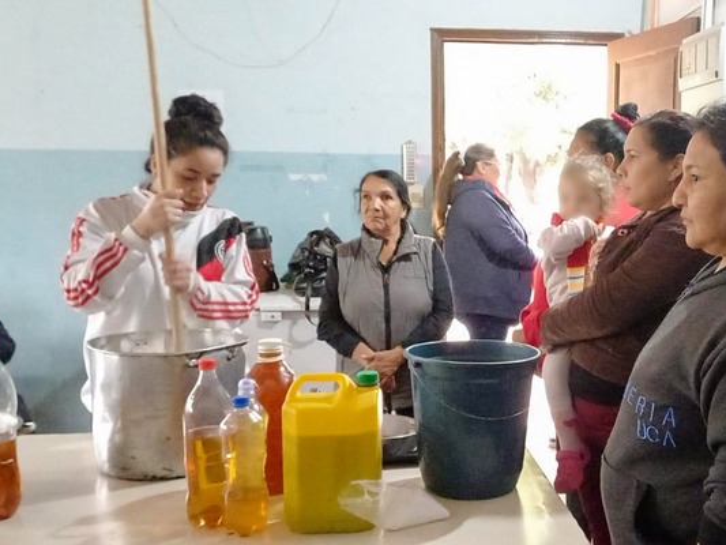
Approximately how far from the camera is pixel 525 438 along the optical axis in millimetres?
1207

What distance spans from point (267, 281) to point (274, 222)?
39 centimetres

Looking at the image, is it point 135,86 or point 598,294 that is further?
point 135,86

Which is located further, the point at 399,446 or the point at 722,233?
the point at 399,446

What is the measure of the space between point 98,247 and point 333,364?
5.31ft

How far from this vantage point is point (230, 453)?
1.09m

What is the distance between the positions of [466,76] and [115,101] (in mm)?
3097

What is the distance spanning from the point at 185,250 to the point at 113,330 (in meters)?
0.24

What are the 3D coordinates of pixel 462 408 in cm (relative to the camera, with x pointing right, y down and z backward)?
(15, 21, -115)

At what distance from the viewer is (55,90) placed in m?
3.34

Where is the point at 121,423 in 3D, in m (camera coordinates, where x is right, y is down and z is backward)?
(-0.39, 0.24, -1.21)

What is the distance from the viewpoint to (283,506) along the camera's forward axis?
3.78 feet

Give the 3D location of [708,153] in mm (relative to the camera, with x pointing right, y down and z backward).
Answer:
(503, -173, -1069)

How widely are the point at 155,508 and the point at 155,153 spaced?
61cm

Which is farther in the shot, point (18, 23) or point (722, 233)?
point (18, 23)

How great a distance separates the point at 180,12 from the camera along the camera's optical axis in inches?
135

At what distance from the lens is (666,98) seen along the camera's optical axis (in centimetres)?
321

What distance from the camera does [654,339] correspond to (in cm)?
114

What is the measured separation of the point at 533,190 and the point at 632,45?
2521 millimetres

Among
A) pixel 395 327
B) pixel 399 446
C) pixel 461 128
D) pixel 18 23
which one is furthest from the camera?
pixel 461 128

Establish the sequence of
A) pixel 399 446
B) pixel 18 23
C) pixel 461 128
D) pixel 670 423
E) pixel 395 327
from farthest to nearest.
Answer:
pixel 461 128 → pixel 18 23 → pixel 395 327 → pixel 399 446 → pixel 670 423

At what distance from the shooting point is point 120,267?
1.55 m

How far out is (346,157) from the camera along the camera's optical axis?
3574 mm
